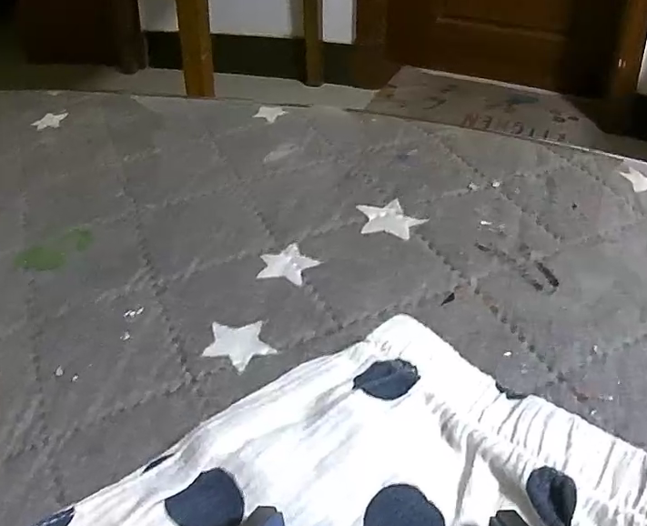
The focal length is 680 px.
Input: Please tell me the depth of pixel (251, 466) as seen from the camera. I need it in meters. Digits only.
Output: 0.172
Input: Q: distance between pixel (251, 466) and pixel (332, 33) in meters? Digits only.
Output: 2.100
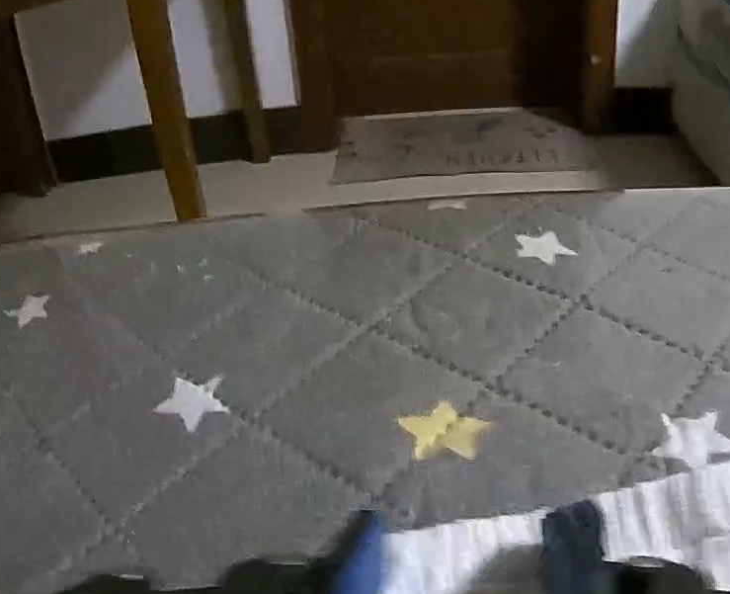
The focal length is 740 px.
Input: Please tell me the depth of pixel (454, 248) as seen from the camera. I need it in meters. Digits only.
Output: 0.293
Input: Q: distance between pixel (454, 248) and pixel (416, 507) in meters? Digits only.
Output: 0.130
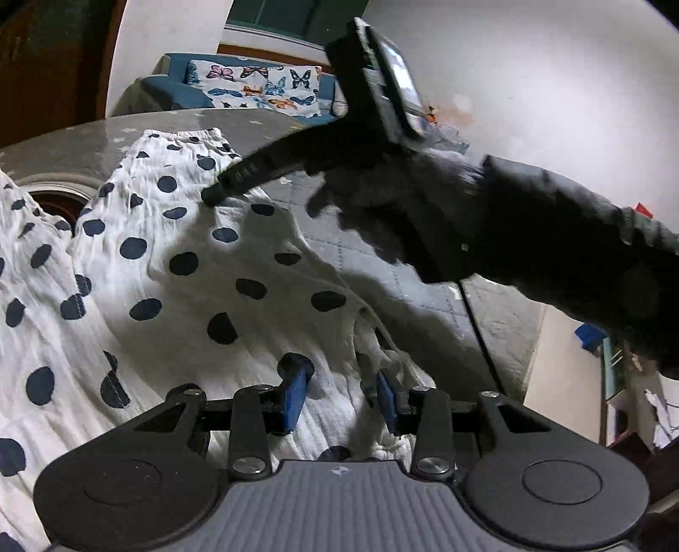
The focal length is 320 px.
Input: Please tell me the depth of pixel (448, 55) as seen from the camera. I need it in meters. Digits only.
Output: 2.336
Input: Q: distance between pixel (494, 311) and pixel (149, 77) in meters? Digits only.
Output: 2.067
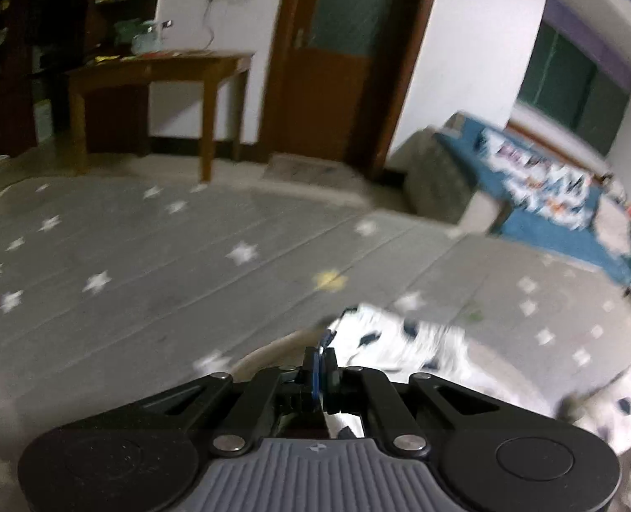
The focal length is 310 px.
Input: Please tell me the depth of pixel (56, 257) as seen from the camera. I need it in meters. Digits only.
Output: 0.219
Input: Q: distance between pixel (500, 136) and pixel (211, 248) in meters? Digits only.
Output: 2.061
